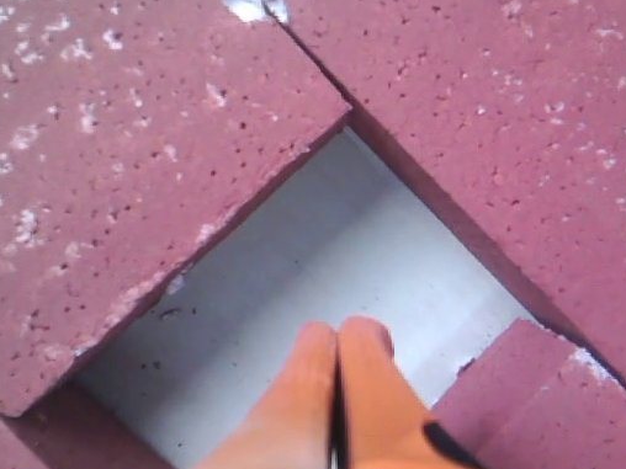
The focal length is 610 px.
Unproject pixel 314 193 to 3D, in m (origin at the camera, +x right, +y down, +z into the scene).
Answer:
(0.001, -0.014, 0.208)

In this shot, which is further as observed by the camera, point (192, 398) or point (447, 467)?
point (192, 398)

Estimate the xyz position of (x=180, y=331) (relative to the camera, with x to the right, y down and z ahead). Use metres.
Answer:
(-0.044, 0.033, 0.209)

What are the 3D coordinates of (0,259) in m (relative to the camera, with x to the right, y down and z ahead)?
(-0.078, 0.006, 0.159)

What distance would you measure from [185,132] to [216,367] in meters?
0.088

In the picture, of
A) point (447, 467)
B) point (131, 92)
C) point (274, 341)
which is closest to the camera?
point (447, 467)

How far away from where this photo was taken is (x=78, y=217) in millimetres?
159

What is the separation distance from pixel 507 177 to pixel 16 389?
0.138 m

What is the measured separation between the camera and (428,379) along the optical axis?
210mm

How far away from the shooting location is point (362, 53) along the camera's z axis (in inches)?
6.29

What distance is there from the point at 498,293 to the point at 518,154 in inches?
2.54

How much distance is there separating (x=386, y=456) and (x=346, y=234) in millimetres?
137

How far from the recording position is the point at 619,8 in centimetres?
15.9

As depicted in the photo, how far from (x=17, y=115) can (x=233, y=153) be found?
0.054m

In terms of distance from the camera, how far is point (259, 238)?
208 mm

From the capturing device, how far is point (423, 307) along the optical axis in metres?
0.209

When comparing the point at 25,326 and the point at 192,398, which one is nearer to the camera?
the point at 25,326

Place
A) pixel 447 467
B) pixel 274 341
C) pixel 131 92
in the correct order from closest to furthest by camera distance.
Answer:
pixel 447 467, pixel 131 92, pixel 274 341

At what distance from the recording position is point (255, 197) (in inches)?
6.57

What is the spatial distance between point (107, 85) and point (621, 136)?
0.136 m

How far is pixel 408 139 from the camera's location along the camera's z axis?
6.32 inches

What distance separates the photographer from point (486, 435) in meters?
0.166

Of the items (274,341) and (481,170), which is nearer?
(481,170)
